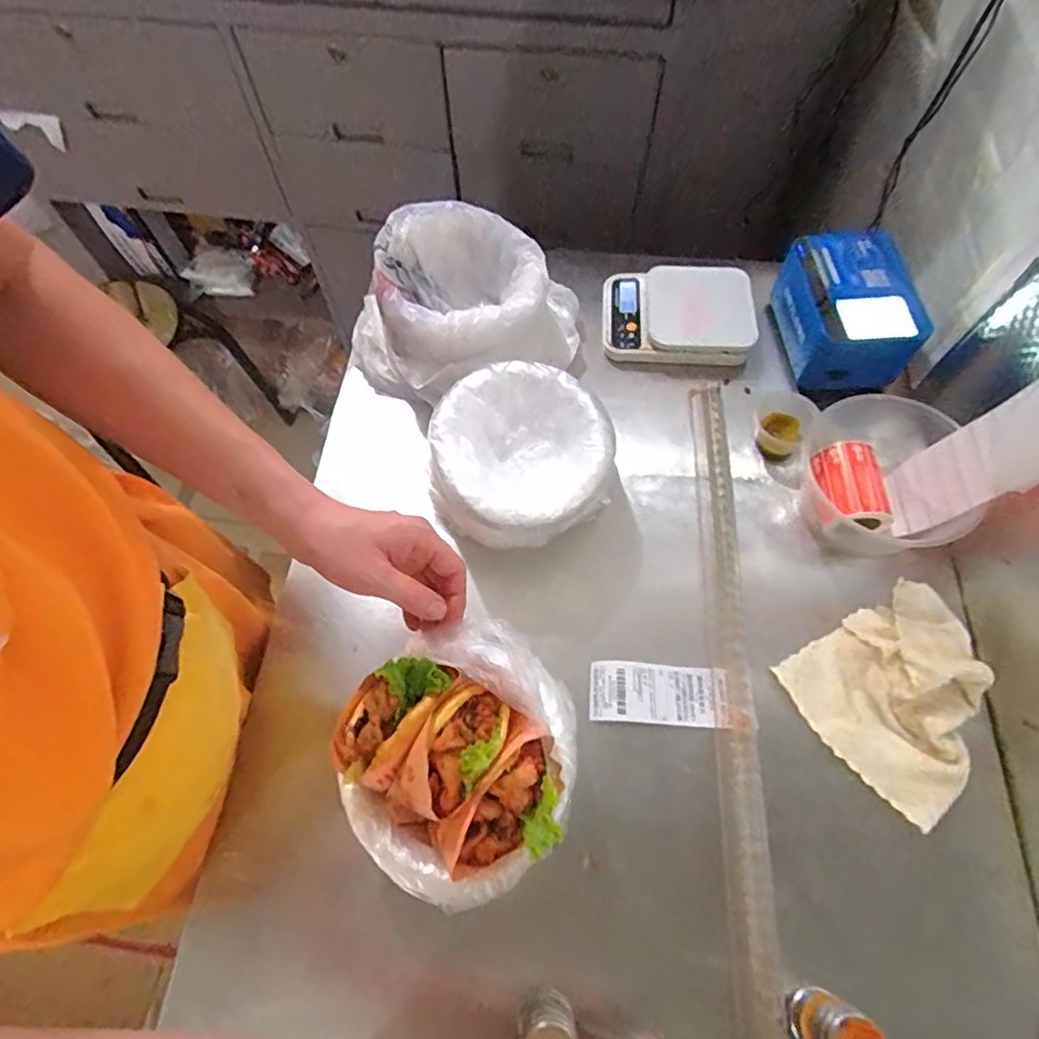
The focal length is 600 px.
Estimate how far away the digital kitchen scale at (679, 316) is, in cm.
76.4
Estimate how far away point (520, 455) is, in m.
0.587
